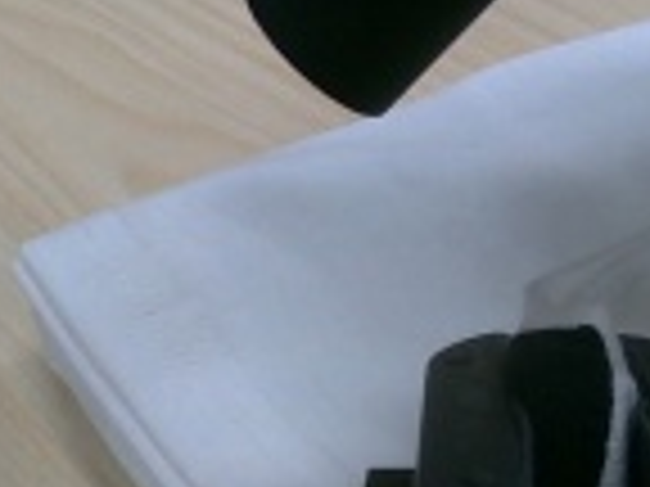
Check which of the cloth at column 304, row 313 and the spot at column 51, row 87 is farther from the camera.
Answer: The spot at column 51, row 87.
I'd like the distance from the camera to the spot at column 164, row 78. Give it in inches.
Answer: 10.8 in.
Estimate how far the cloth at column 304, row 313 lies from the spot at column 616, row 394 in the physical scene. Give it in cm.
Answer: 11.4 cm.
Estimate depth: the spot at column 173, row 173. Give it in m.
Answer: 0.247 m.
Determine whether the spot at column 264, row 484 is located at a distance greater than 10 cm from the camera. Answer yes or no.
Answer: Yes.
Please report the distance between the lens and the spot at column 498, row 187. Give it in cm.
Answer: 22.0 cm.
